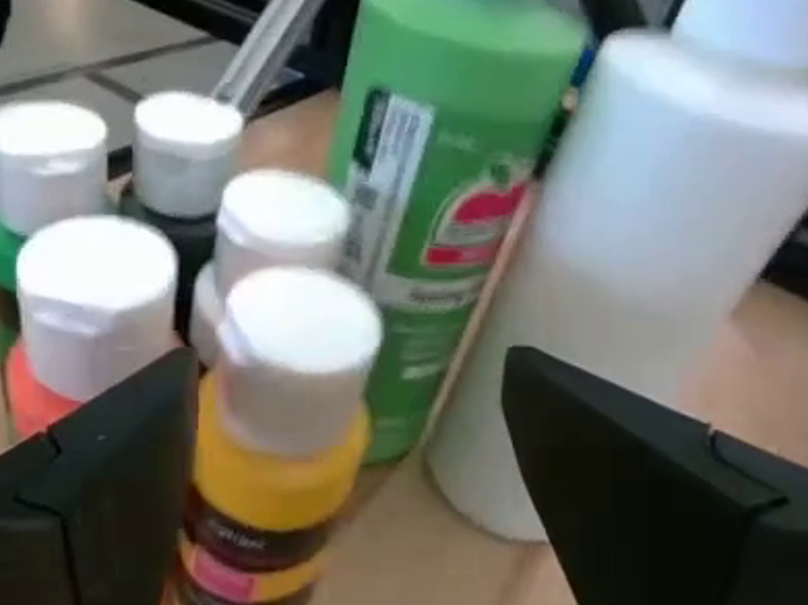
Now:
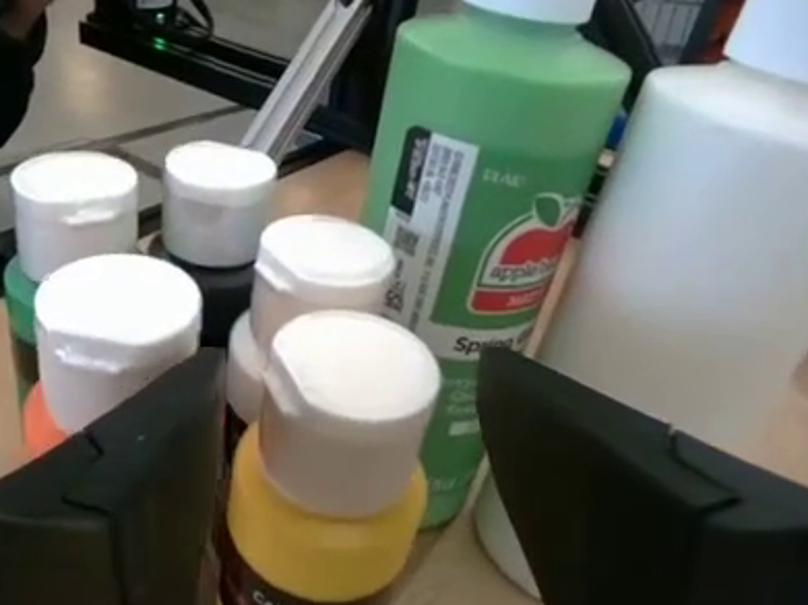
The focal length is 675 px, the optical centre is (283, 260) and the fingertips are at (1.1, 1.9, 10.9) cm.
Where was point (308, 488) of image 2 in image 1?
[260, 431]
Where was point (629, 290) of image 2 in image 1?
[574, 251]
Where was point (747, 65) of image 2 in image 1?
[696, 37]
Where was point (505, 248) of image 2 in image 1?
[458, 207]
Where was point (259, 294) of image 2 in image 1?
[221, 246]
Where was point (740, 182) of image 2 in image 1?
[678, 155]
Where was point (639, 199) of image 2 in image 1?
[585, 167]
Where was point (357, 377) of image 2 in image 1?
[306, 331]
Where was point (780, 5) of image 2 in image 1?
out of view
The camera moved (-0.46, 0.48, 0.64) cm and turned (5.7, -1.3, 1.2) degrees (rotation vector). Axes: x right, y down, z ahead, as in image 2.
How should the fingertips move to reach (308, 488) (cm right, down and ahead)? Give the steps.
In image 1: (260, 431)
Lens distortion: small
With the camera's turn undone = (260, 431) rotated by (-5.7, 1.3, -1.2) degrees = (279, 505)
Parallax in x = 279 - 308 = -29 px
Pixels from centre = 279 - 283 = -4 px
Depth = (focal length * move right - pixels from centre * move ahead) / parallax = (675 * (-0.46) - (-4) * 0.64) / (-29) = (-310.5 - (-2.56)) / (-29) = -307.94 / (-29) = 10.6 cm
Right of the camera = (x - centre x) * depth / focal length = (308 - 283) * 10.6 / 675 = 0.4 cm
Down from the camera = (y - centre y) * depth / focal length = (488 - 260) * 10.6 / 675 = 3.6 cm
Offset = (right, down, depth) - fingertips = (0.4, 3.6, 10.6) - (1.1, 1.9, 10.9) = (-0.7, 1.7, -0.3) cm
Between the fingers? maybe
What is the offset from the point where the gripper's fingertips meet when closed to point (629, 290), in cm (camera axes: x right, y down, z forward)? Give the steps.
In image 1: (574, 251)
Lens distortion: small
With the camera's turn undone = (574, 251) rotated by (-5.7, 1.3, -1.2) degrees = (594, 312)
Parallax in x = 594 - 629 = -35 px
Pixels from centre = 594 - 283 = 311 px
Depth = (focal length * move right - pixels from centre * move ahead) / parallax = (675 * (-0.46) - 311 * 0.64) / (-35) = (-310.5 - 199.04) / (-35) = -509.54 / (-35) = 14.6 cm
Right of the camera = (x - centre x) * depth / focal length = (629 - 283) * 14.6 / 675 = 7.5 cm
Down from the camera = (y - centre y) * depth / focal length = (290 - 260) * 14.6 / 675 = 0.6 cm
Offset = (right, down, depth) - fingertips = (7.5, 0.6, 14.6) - (1.1, 1.9, 10.9) = (6.4, -1.3, 3.7) cm
Between the fingers? no
